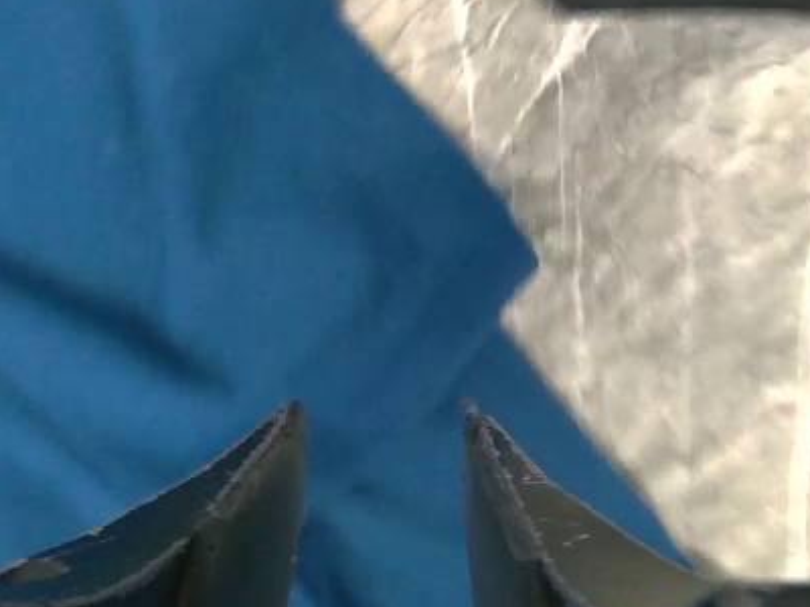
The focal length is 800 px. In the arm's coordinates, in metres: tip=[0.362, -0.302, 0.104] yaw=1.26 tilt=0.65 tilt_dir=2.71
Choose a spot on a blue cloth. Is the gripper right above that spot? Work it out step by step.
Blue cloth: at (108, 201)
Spot straight below the gripper: (371, 334)
Offset right in the image: about -0.069 m
Offset up in the image: about 0.038 m
Image right, in the arm's axes = (cos(yaw), sin(yaw)) = (cos(1.26), sin(1.26)) = (0.306, 0.952)
Image up, in the arm's axes = (-sin(yaw), cos(yaw)) = (-0.952, 0.306)
Move = offset right * image right + offset up * image up = -0.069 * (0.306, 0.952) + 0.038 * (-0.952, 0.306) = (-0.057, -0.054) m
New position = tip + move = (0.362, -0.302) + (-0.057, -0.054) = (0.305, -0.356) m
Length of the move = sqrt((-0.057)^2 + (-0.054)^2) = 0.079 m
Lined up (within 0.02 m)? 0.079 >= 0.02, so no
